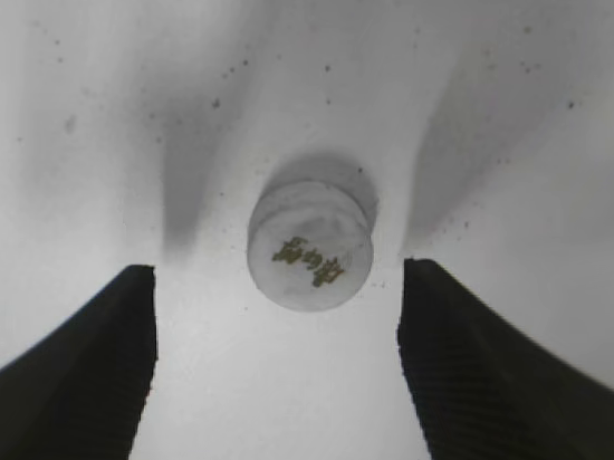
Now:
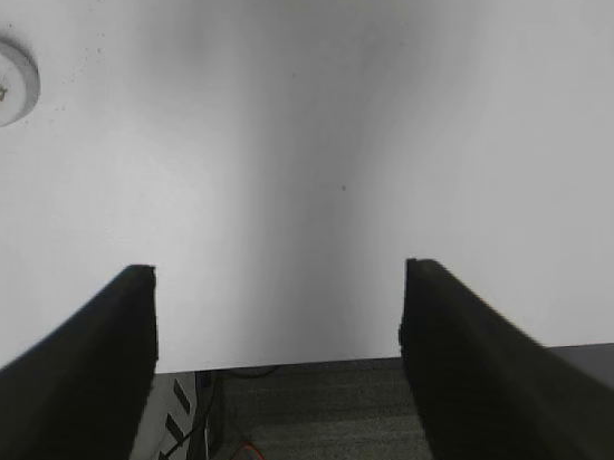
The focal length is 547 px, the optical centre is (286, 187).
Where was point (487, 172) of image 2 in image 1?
out of view
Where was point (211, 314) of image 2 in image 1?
out of view
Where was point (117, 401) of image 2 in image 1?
on the gripper
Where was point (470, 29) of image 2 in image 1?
out of view
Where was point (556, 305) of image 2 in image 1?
out of view
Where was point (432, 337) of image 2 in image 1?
on the gripper
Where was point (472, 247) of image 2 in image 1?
out of view
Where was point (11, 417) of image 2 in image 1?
on the gripper
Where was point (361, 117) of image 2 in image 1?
out of view
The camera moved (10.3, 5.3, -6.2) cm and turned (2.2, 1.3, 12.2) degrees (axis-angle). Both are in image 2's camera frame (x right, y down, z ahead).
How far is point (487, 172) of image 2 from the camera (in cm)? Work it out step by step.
Same point in image 1: out of view, so can't triangulate
Depth by eye ~ 22.7 cm
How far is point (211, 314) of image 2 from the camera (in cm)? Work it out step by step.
Same point in image 1: out of view, so can't triangulate
Depth by eye ~ 24.2 cm
